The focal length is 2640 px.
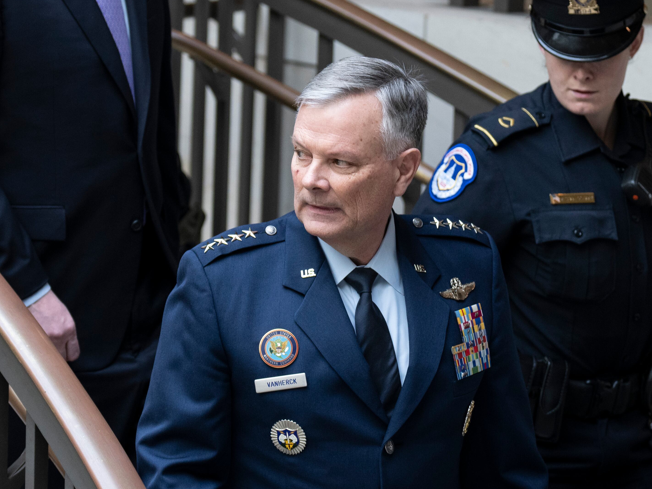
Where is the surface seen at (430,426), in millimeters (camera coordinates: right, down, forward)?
(139, 241, 3494)

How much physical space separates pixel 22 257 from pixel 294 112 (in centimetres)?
389

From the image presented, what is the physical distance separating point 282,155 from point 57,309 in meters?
5.13

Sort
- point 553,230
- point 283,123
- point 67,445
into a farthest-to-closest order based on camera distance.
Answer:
point 283,123 > point 553,230 > point 67,445

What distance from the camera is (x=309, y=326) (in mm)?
3416

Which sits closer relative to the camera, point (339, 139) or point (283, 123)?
point (339, 139)

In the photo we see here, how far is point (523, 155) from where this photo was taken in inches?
178

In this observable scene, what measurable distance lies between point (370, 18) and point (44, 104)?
222 cm

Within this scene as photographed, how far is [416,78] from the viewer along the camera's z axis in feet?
11.8

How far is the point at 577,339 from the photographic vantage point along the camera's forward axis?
4.52 metres

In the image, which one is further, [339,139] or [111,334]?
[111,334]

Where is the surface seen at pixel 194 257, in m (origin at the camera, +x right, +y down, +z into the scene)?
(-0.17, 0.02, 3.50)

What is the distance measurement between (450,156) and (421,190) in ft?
6.73

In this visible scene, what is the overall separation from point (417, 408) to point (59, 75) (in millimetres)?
1193

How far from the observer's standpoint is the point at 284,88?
258 inches

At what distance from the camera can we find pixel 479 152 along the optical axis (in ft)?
14.8

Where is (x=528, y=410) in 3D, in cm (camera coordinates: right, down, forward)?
(29, 24, 376)

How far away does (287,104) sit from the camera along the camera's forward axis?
6.52 metres

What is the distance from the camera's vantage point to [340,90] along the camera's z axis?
3.37m

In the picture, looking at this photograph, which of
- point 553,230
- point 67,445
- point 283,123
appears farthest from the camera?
point 283,123

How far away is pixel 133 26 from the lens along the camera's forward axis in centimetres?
459

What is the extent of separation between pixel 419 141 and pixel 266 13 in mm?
5735

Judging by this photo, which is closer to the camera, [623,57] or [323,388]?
[323,388]
